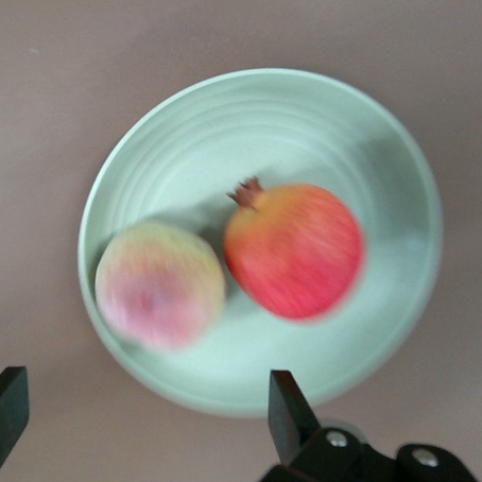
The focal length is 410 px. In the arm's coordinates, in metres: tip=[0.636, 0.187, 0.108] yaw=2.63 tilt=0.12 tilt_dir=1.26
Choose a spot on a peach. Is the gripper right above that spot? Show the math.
Peach: at (159, 280)
Spot straight below the gripper: (155, 318)
Offset right in the picture ≈ 0.003 m
Offset up in the picture ≈ 0.020 m
Picture right, in the arm's axes = (cos(yaw), sin(yaw)) = (cos(2.63), sin(2.63)) = (-0.872, 0.490)
Picture up, in the arm's axes = (-sin(yaw), cos(yaw)) = (-0.490, -0.872)
Move = offset right × picture right + offset up × picture up = 0.003 × (-0.872, 0.490) + 0.020 × (-0.490, -0.872) = (-0.012, -0.016) m
Target = tip + move = (0.636, 0.187) + (-0.012, -0.016) = (0.624, 0.171) m
Distance to move = √((-0.012)² + (-0.016)²) = 0.02000 m
Lined up (within 0.02 m)? 0.02000 ≥ 0.02, so no
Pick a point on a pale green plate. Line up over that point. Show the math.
Pale green plate: at (273, 125)
Spot straight below the gripper: (155, 318)
Offset right in the picture ≈ 0.074 m
Offset up in the picture ≈ 0.099 m
Picture right, in the arm's axes = (cos(yaw), sin(yaw)) = (cos(2.63), sin(2.63)) = (-0.872, 0.490)
Picture up, in the arm's axes = (-sin(yaw), cos(yaw)) = (-0.490, -0.872)
Move = offset right × picture right + offset up × picture up = 0.074 × (-0.872, 0.490) + 0.099 × (-0.490, -0.872) = (-0.113, -0.050) m
Target = tip + move = (0.636, 0.187) + (-0.113, -0.050) = (0.523, 0.137) m
Distance to move = √((-0.113)² + (-0.050)²) = 0.124 m
Already lined up (within 0.02 m)? 0.124 ≥ 0.02, so no
